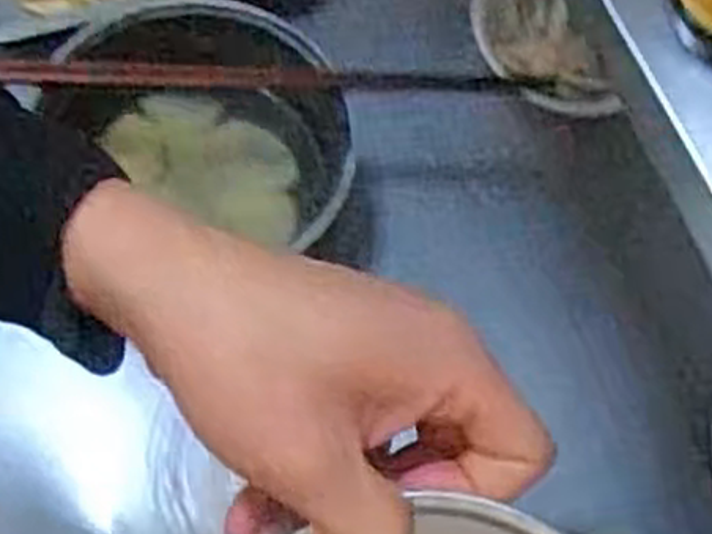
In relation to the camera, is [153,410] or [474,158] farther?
[474,158]

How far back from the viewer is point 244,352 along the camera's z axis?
13.37 inches

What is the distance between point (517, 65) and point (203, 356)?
594 mm

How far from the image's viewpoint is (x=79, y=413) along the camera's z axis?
804mm

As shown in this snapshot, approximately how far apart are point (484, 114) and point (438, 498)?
21.35 inches

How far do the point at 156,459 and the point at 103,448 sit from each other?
0.128 feet

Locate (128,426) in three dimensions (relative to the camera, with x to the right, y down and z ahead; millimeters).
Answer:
(-148, 103, 799)

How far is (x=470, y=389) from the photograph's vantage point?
356 mm

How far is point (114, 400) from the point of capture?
0.796 m

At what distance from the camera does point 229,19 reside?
32.02 inches

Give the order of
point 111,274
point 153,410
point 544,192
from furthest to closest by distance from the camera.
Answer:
point 544,192
point 153,410
point 111,274

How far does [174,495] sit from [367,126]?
0.292 meters

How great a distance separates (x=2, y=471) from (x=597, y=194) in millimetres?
451

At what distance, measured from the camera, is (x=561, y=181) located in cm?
87.6

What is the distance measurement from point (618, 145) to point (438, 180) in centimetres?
12.8

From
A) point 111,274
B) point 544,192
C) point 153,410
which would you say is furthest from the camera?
point 544,192

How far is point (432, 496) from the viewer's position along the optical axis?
37.1 centimetres

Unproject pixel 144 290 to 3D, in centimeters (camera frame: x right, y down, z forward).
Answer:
(-6.0, 0.7, 34.6)

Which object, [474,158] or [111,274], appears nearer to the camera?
[111,274]

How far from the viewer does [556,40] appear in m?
0.874

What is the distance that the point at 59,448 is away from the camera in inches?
31.88

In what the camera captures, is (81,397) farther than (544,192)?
No

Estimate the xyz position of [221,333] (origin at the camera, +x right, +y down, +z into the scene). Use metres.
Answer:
(-0.037, 0.018, 0.341)
